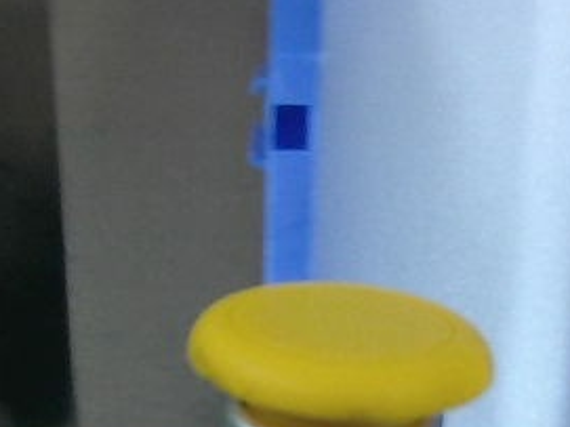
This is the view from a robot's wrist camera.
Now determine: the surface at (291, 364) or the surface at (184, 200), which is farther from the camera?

surface at (184, 200)

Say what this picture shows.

A blurry close-up shows a rounded yellow cap in front of a blue vertical strip, with a grey-brown surface on one side and a pale bluish one on the other.

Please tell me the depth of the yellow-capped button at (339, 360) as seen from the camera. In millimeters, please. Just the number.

129

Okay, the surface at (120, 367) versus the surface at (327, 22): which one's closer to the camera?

surface at (327, 22)

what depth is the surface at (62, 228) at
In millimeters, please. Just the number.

370

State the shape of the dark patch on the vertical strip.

Roughly square.

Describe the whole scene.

A smooth yellow cap with rounded edges sits at the bottom of the view. Behind it, a bright blue vertical strip with a small dark rectangular patch runs between a grey-brown surface on the left and a pale, bluish surface on the right. The far left edge is dark, and the whole image is somewhat blurry.

